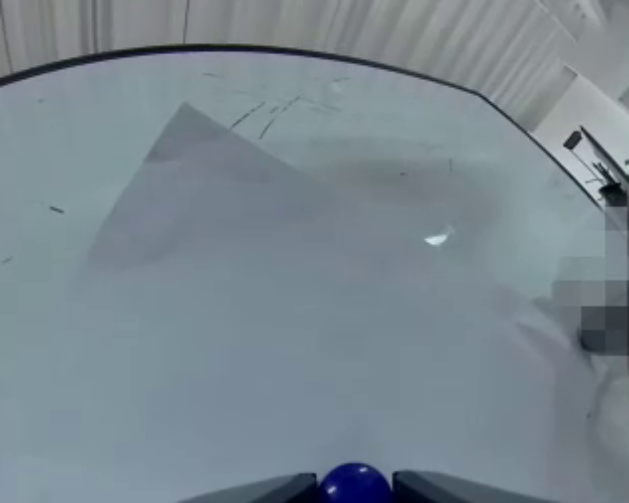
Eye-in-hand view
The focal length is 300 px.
(1) Which is at less depth: the spot at pixel <514, 102> or the spot at pixel <387, 348>?
Solution: spot at pixel <387, 348>
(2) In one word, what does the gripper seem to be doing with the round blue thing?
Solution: Holding
(3) How far is the spot at pixel <381, 378> from where the picture was taken (cm)? Digits only.
Solution: 11.2
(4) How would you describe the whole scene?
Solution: A broad, pale surface with a dark rim fills most of the view, marked by a few dark scratches and a greyish angular patch. At the bottom, two dark gripper fingers flank a glossy blue round object. Pale vertical folds or ridges run along the background, and part of the right side is pixelated.
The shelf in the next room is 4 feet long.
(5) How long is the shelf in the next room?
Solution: 4 feet long
(6) Along the viewing direction, how far away is the spot near <239, 213> (cm)? Digits only.
Solution: 15.6
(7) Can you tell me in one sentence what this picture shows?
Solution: A gripper with a shiny blue round object between its dark fingers is over a pale, mostly bare surface with a dark edge.
